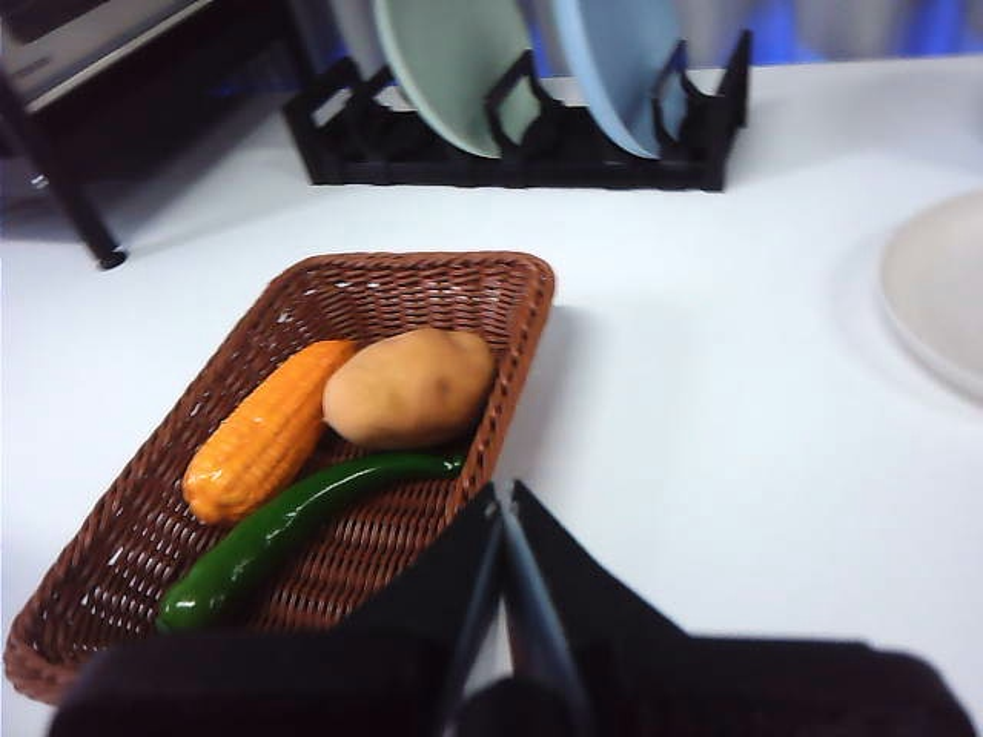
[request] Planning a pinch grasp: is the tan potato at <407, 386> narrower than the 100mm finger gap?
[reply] Yes.
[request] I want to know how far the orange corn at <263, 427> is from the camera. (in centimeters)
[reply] About 37cm from the camera.
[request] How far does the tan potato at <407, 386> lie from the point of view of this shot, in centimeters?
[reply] Somewhere near 35cm.
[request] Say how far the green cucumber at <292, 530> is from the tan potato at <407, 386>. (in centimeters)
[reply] About 9cm, straight-line.
